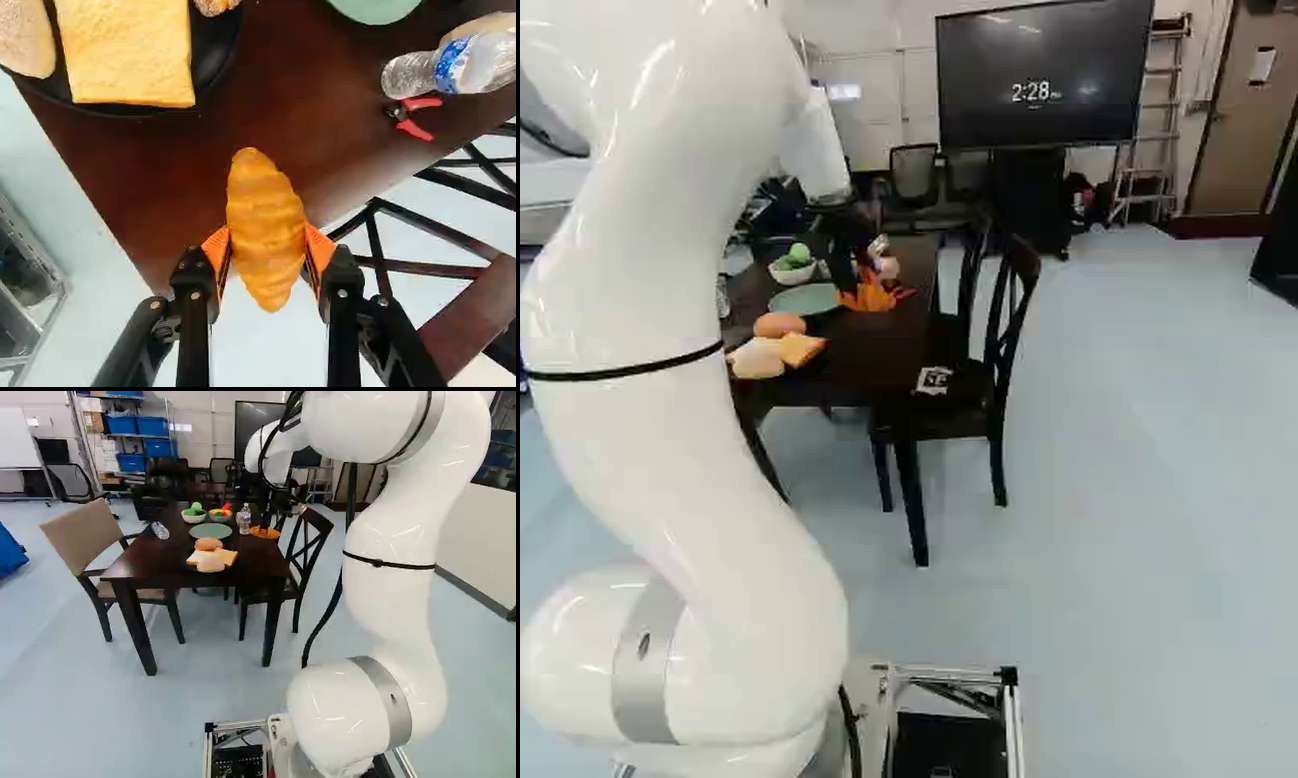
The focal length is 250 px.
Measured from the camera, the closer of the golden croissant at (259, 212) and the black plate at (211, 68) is the golden croissant.
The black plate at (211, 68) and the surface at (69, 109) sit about 15 cm from each other.
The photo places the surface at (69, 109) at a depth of 25 cm.
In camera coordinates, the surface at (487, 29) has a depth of 34 cm.
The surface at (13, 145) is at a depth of 79 cm.
